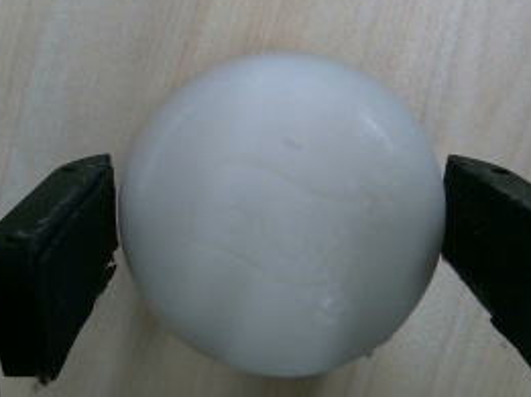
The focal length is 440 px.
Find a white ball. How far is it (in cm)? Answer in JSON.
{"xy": [281, 208], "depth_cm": 7.3}
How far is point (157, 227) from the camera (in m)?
0.078
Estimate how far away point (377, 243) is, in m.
0.083
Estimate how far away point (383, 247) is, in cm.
8.3
